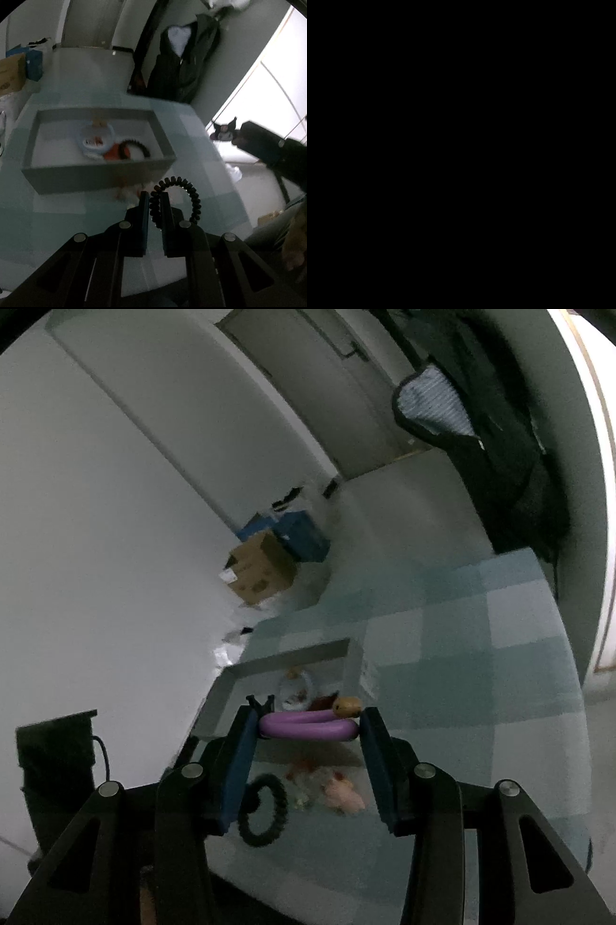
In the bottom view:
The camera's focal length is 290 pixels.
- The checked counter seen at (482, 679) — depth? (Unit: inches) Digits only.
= 8.0
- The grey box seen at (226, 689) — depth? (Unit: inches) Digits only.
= 13.1
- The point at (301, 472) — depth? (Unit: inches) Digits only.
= 81.8
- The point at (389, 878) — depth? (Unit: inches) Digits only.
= 5.2
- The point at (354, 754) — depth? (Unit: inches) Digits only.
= 7.8
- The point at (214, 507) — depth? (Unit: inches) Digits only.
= 53.8
